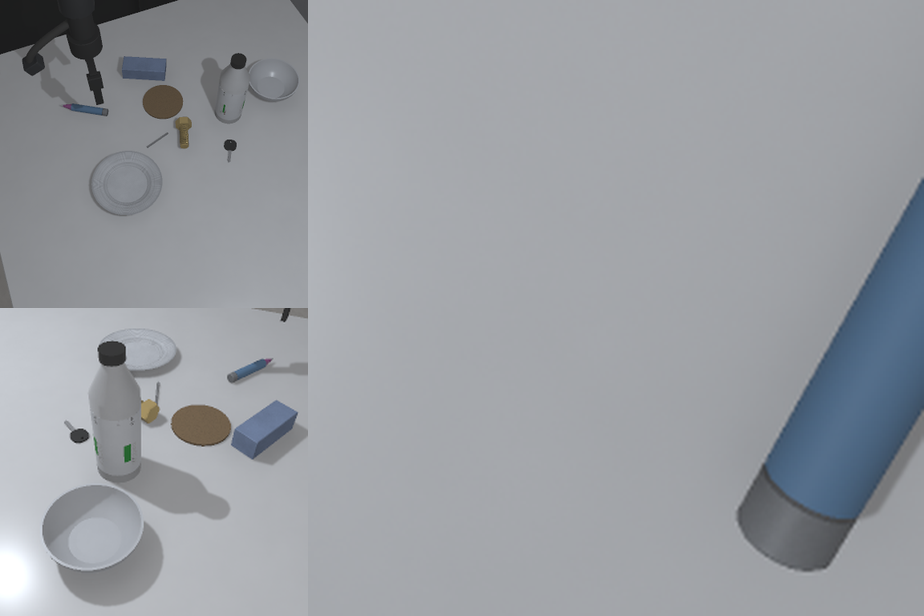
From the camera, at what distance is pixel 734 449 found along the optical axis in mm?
226

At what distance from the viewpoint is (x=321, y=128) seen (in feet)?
0.711

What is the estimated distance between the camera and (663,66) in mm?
207

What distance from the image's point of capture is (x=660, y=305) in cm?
21.9

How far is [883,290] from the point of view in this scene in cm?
19.9
